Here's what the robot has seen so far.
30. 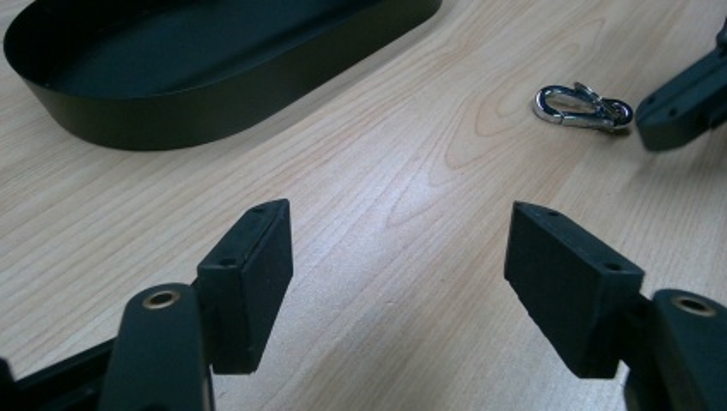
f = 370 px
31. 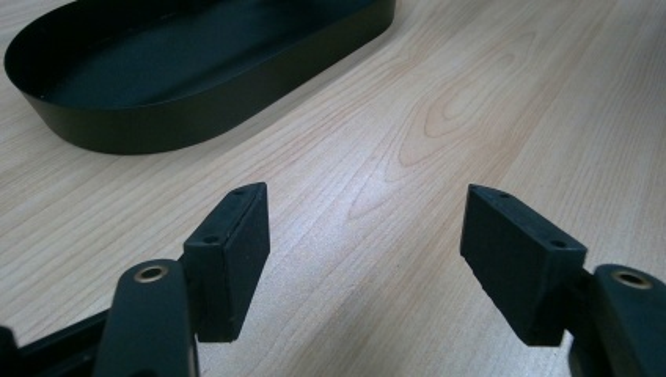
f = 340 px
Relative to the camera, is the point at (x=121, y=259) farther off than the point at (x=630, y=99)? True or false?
False.

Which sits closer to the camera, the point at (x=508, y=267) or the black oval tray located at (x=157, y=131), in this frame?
point at (x=508, y=267)

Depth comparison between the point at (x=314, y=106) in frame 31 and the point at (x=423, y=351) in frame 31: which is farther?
point at (x=314, y=106) in frame 31

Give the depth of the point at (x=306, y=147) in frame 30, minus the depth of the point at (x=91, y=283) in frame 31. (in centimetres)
4.5

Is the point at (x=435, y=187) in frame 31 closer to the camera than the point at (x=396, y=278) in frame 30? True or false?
False.

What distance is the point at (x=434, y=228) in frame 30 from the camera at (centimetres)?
15.5

